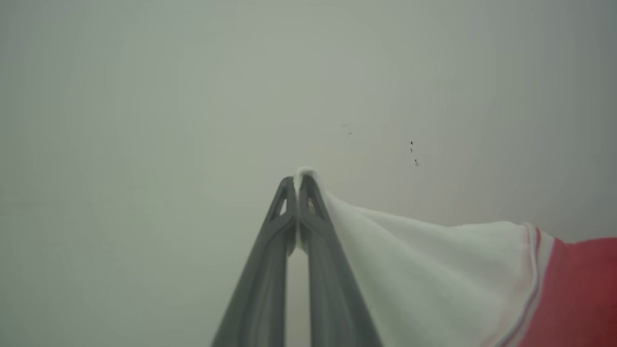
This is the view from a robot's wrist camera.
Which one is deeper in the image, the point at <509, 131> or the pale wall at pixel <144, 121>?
the point at <509, 131>
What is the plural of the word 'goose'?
Geese.
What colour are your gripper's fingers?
Dark grey.
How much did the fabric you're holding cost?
I can't tell its price from the photo.
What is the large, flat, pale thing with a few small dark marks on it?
It looks like a wall.
